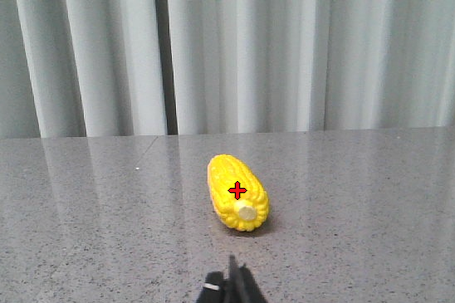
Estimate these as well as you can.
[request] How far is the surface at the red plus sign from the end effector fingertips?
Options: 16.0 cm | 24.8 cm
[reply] 24.8 cm
